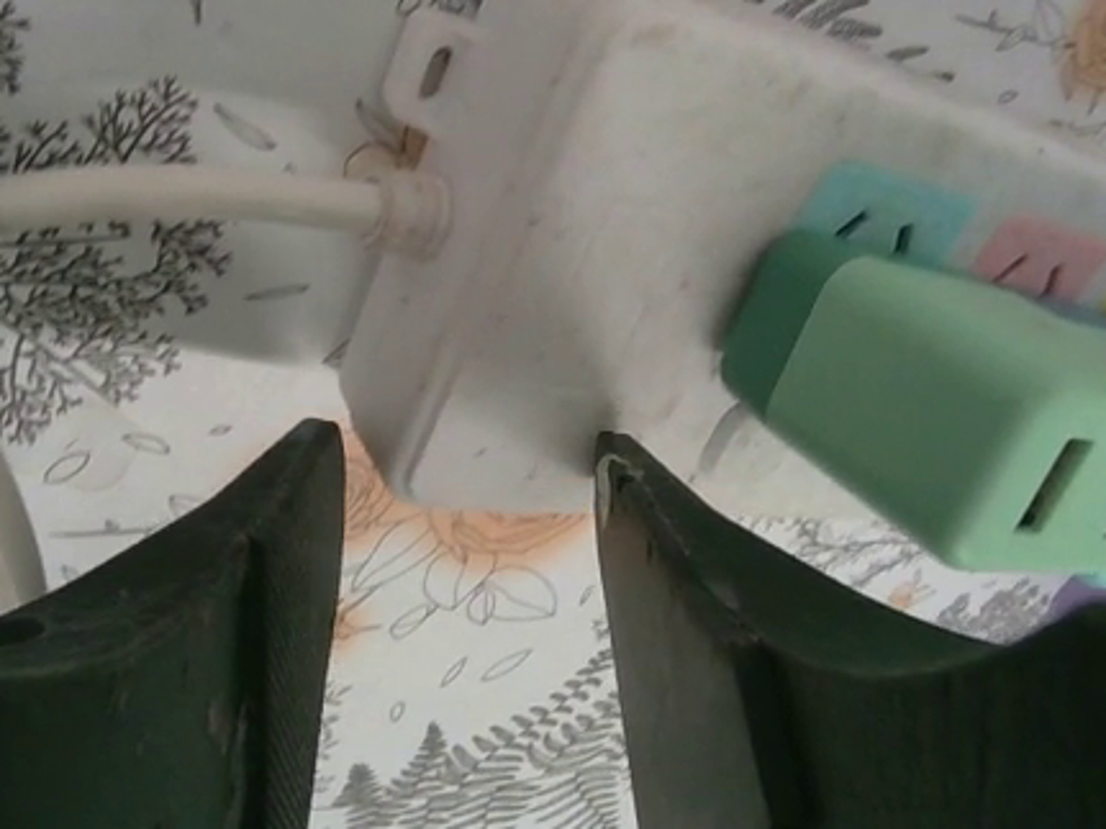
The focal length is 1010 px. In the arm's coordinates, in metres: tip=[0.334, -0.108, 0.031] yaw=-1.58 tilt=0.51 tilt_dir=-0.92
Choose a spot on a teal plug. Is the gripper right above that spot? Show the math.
Teal plug: pixel (955, 396)
Where the gripper would land: (465, 446)
Error right in the picture ≈ 0.040 m
Error up in the picture ≈ 0.028 m
Picture right, in the arm's axes = (cos(yaw), sin(yaw)) = (cos(-1.58), sin(-1.58)) = (-0.009, -1.000)
Picture up, in the arm's axes = (-sin(yaw), cos(yaw)) = (1.000, -0.009)
Move = error right × picture right + error up × picture up = 0.040 × (-0.009, -1.000) + 0.028 × (1.000, -0.009) = (0.028, -0.040) m
New position = tip + move = (0.334, -0.108) + (0.028, -0.040) = (0.362, -0.148) m
Distance to move = √(0.028² + (-0.040)²) = 0.049 m
Lined up (within 0.02 m)? 0.049 ≥ 0.02, so no
